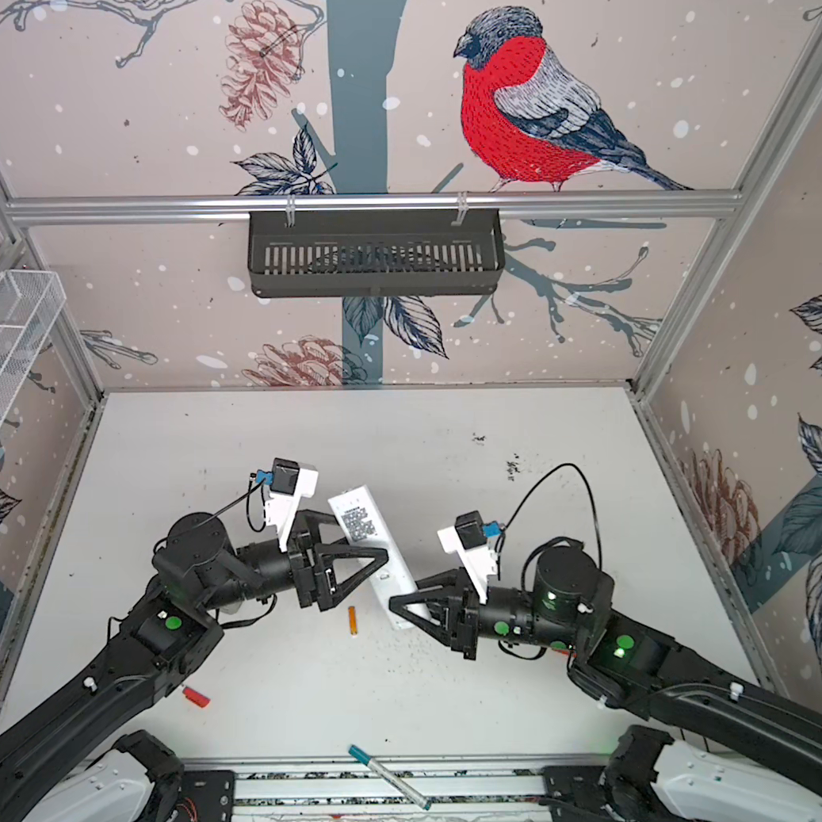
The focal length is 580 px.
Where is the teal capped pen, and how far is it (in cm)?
(352, 750), 78.7 cm
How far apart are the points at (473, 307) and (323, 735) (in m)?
0.82
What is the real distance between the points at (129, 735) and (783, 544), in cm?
95.7
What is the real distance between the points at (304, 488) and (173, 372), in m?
0.77
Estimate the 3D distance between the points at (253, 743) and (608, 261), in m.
1.01
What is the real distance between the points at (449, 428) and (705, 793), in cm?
72.6
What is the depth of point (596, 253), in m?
1.06
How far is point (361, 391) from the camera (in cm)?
129.2
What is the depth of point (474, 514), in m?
0.64
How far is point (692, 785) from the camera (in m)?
0.59
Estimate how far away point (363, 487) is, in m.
0.65
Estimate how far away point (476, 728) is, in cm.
80.9
